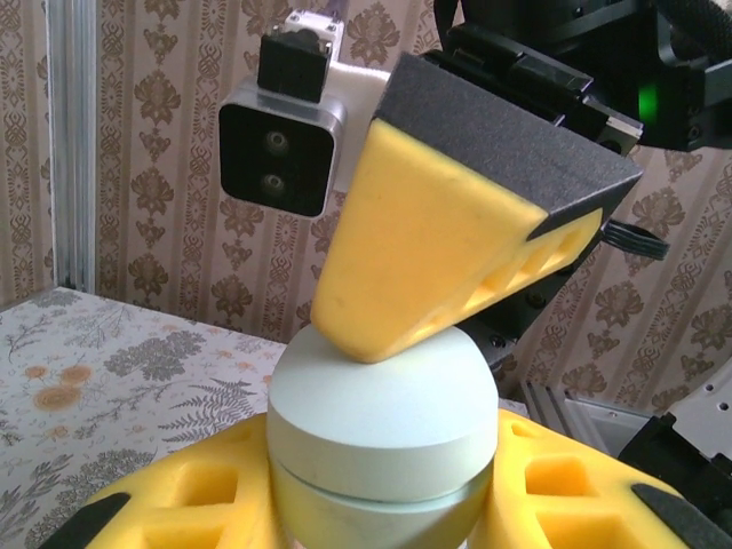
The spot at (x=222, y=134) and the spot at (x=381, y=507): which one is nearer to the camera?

The spot at (x=381, y=507)

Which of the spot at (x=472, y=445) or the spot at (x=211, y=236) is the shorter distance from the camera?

The spot at (x=472, y=445)

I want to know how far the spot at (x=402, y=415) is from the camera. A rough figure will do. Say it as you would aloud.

Sixty-four millimetres

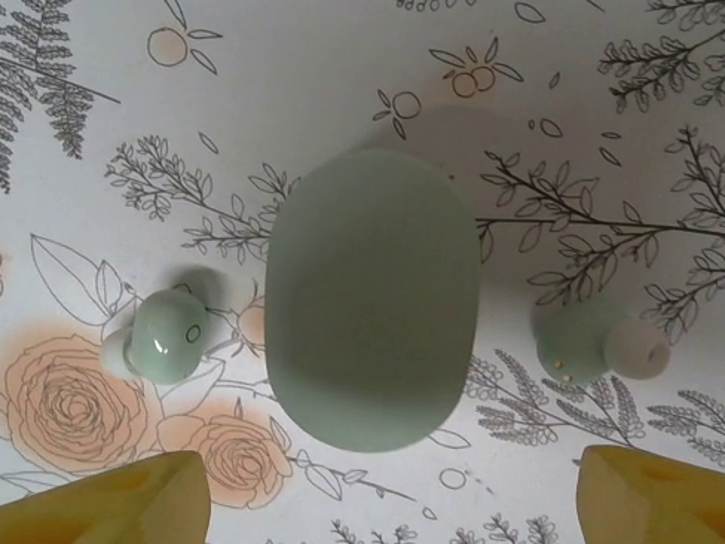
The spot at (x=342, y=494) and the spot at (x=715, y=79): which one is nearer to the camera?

The spot at (x=715, y=79)

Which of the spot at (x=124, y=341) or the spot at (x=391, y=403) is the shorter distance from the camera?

The spot at (x=391, y=403)

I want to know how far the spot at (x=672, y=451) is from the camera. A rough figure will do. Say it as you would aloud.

One hundred thirty-seven millimetres

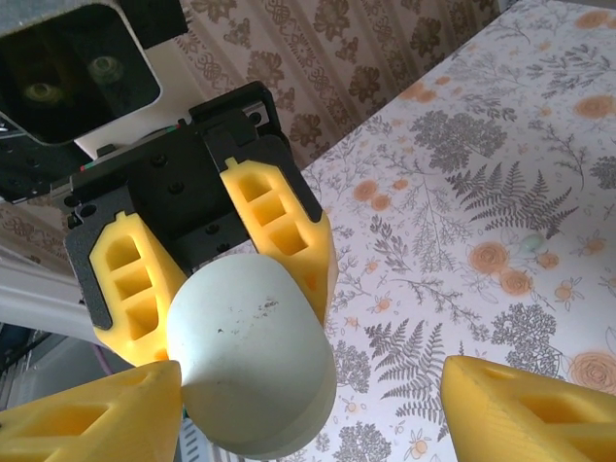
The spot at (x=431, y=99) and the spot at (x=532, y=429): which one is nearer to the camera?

The spot at (x=532, y=429)

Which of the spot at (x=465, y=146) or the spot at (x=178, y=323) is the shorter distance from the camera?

The spot at (x=178, y=323)

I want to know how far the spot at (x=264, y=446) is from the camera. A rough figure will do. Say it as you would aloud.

Ninety-two millimetres

